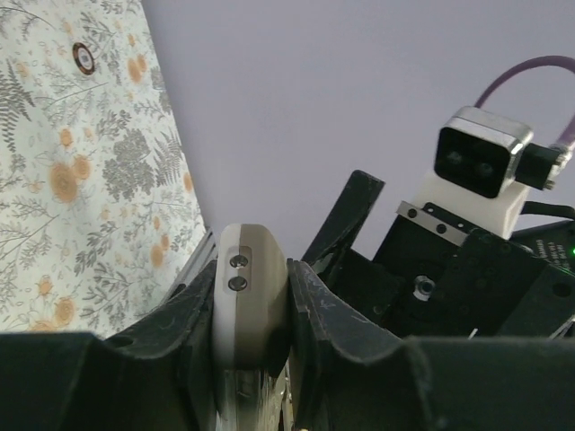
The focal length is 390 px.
| farther target (the point at (120, 77), the point at (419, 26)) | The point at (419, 26). |
| the point at (48, 131) camera depth | 0.405 m. |
| depth order the point at (446, 210) vs the point at (265, 238) - farther | The point at (446, 210). |
| the point at (384, 369) range from camera | 0.041 m. |
| viewer distance to the point at (494, 181) | 0.224 m. |
